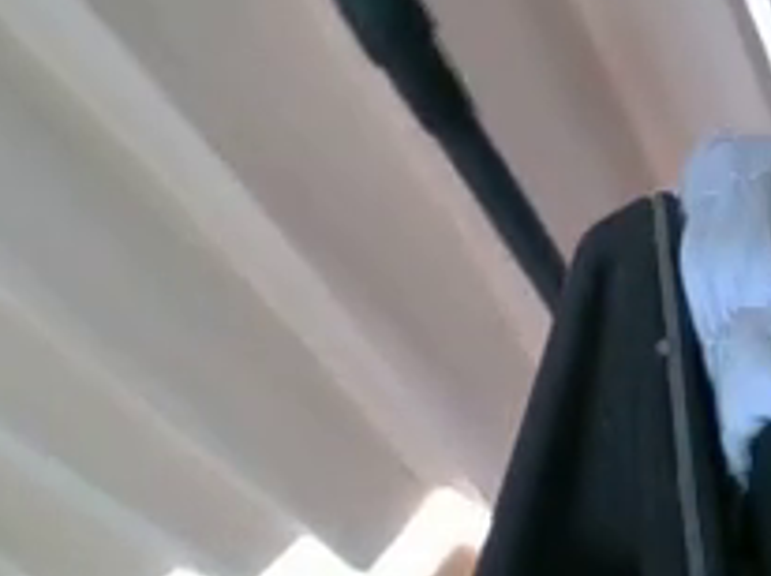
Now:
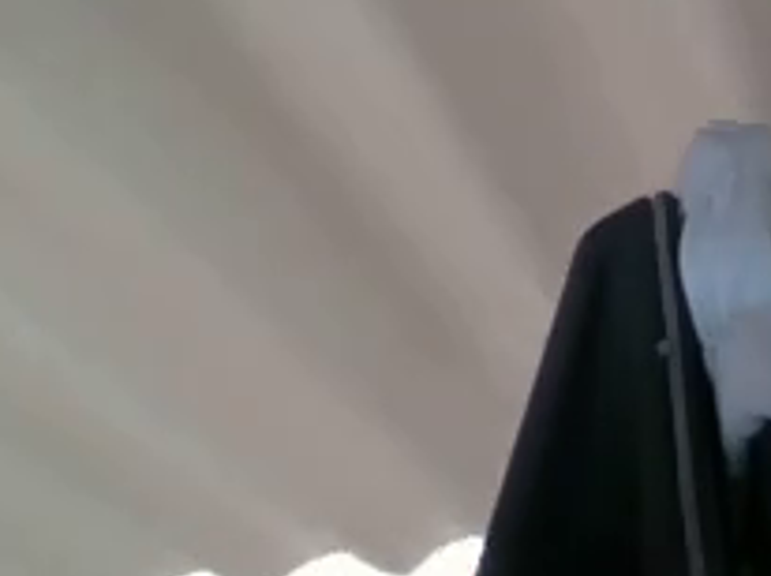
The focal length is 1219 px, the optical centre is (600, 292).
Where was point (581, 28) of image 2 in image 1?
[275, 13]
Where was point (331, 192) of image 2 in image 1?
[90, 180]
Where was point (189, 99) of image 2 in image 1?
out of view
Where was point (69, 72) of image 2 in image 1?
out of view
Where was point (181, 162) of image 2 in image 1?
out of view
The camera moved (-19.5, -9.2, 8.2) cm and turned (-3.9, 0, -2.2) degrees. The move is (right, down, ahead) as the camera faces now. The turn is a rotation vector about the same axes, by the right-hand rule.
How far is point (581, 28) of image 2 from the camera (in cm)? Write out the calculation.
Same point in image 1: (275, 13)
Lens distortion: small
Corrected for the turn = (275, 13) rotated by (3.9, 0, 2.2) degrees = (282, -88)
Shift in x = 282 - 581 = -299 px
Pixels from centre = 282 - 600 = -318 px
Depth = (focal length * move right - pixels from centre * move ahead) / shift = (1219 * (-19.5) - (-318) * 8.2) / (-299) = (-23770.5 - (-2607.6)) / (-299) = -21162.9 / (-299) = 70.8 cm
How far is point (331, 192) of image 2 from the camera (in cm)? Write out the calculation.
Same point in image 1: (90, 180)
Lens distortion: small
Corrected for the turn = (90, 180) rotated by (3.9, 0, 2.2) degrees = (92, 76)
Shift in x = 92 - 331 = -239 px
Pixels from centre = 92 - 600 = -508 px
Depth = (focal length * move right - pixels from centre * move ahead) / shift = (1219 * (-19.5) - (-508) * 8.2) / (-239) = (-23770.5 - (-4165.6)) / (-239) = -19604.9 / (-239) = 82.0 cm
